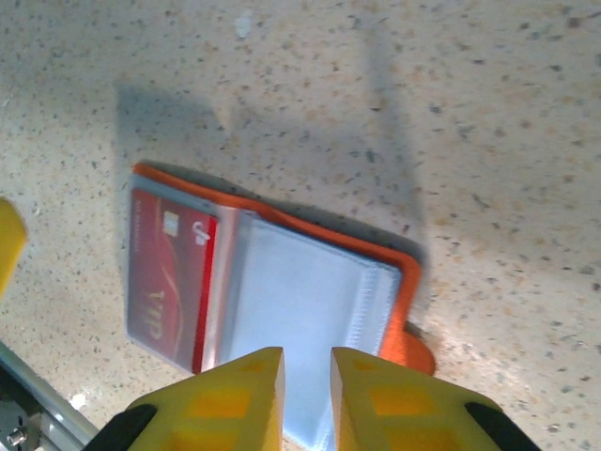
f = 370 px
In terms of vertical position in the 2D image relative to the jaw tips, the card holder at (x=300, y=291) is further up.
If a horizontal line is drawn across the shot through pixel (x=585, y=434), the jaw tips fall above it.
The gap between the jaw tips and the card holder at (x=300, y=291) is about 5.4 centimetres.
